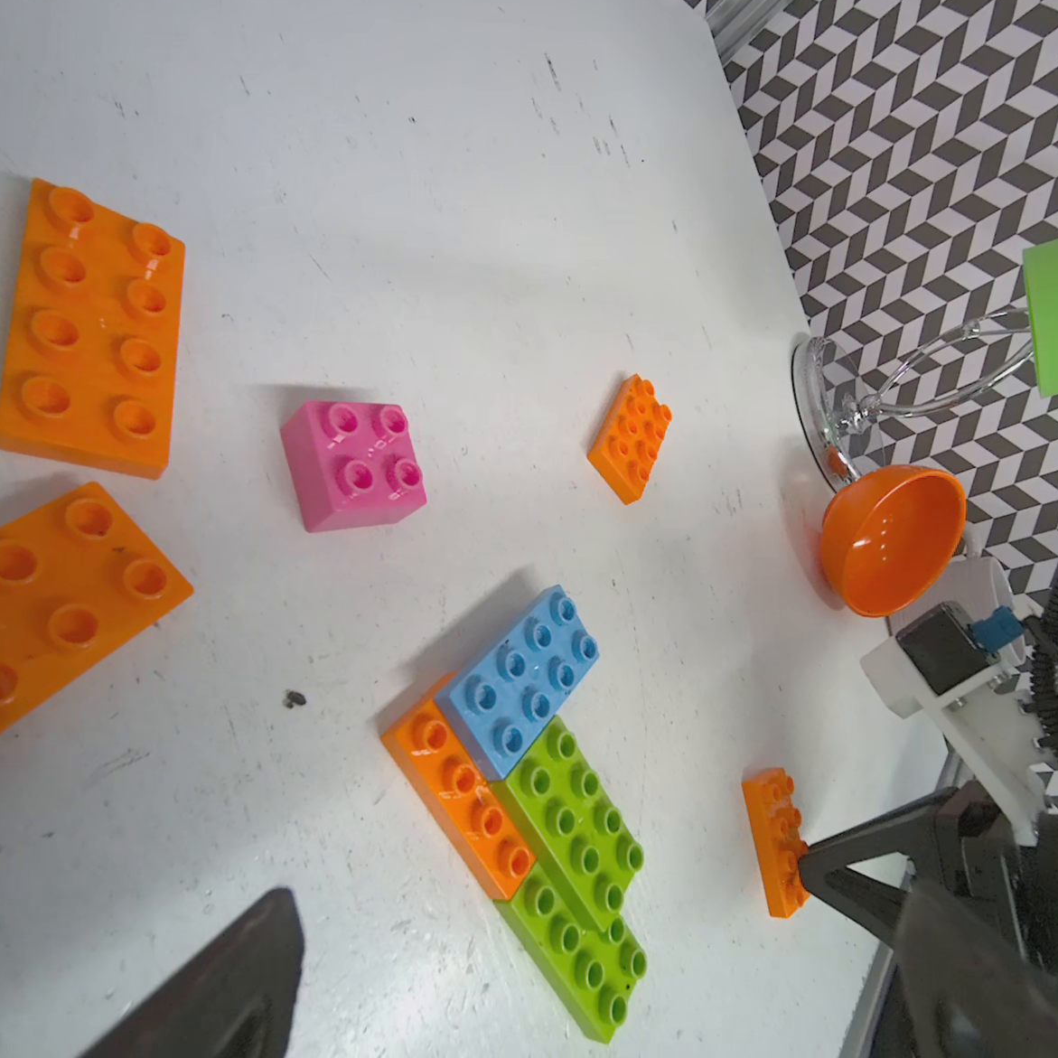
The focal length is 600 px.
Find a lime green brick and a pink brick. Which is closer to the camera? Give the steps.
Lime green brick: at (588, 961), depth ≈ 20.6 cm
Pink brick: at (348, 442), depth ≈ 17.9 cm
Depths: 17.9 < 20.6
Answer: pink brick
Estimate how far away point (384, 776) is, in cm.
18.3
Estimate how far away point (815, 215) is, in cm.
62.7
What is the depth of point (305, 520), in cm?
18.3
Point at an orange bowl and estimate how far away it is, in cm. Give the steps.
Location: (895, 518)
Edge pixels: (859, 479), (930, 586)
Apparent size = √((930 − 859)² + (586 − 479)²) = 128 px
True size ≈ 9.8 cm
Depth = focal length × true size ÷ apparent size = 600 × 9.8 ÷ 128 = 45.9 cm
